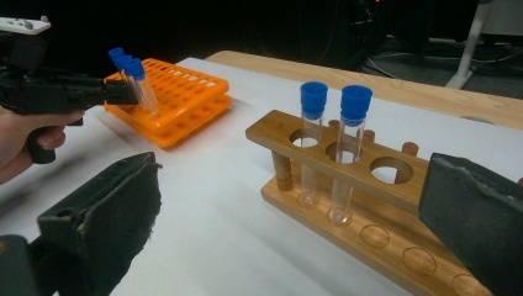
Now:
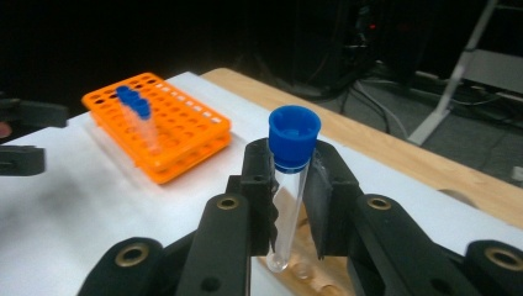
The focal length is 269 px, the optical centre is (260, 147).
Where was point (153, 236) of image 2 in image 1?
[161, 190]
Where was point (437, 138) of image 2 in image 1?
hidden
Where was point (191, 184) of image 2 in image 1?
[196, 145]
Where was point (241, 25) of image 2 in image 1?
[242, 20]
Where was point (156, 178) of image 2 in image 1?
[159, 142]
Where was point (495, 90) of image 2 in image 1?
[520, 42]
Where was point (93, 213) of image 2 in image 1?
hidden
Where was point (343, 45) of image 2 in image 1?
[348, 22]
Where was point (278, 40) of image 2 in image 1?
[280, 28]
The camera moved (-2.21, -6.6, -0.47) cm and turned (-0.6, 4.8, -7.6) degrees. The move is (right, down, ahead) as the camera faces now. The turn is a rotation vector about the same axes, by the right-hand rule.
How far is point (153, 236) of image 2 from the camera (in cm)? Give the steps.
In image 1: (161, 190)
Lens distortion: small
Without the rotation = (161, 190) rotated by (0.6, -4.8, 7.6) degrees = (130, 173)
Shift in y = 173 - 236 = -63 px
Pixels from centre = 173 - 147 = 26 px
Depth = (focal length × move down - pixels from centre × move ahead) / shift = (269 × (-6.6) - 26 × (-0.47)) / (-63) = (-1775.4 - (-12.22)) / (-63) = -1763.18 / (-63) = 28.0 cm
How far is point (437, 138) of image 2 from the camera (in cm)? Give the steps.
In image 1: hidden, so can't triangulate
Depth ≈ 138.3 cm
